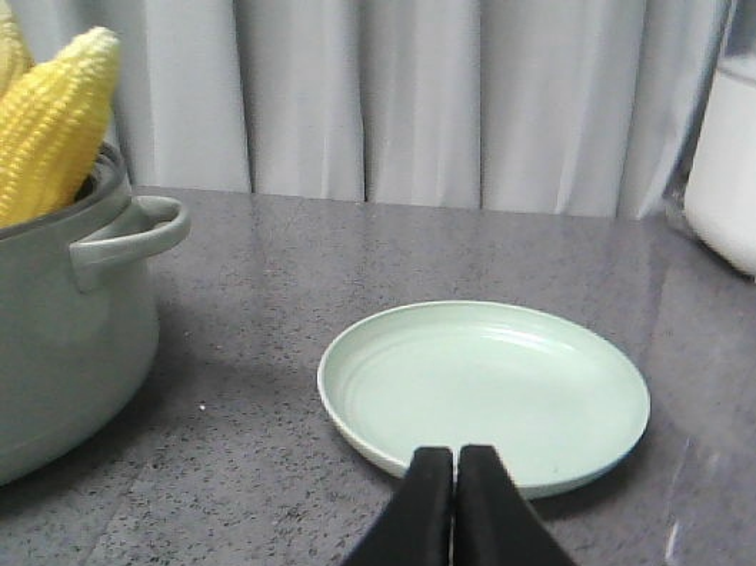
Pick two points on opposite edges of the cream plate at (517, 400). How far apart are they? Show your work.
Actual size ≈ 18.9 cm
Edges: (320, 368), (647, 422)
Size in pixels = √((647 − 320)² + (422 − 368)²) = 331 px
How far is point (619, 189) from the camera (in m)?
0.776
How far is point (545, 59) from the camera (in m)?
0.719
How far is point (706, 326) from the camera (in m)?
0.564
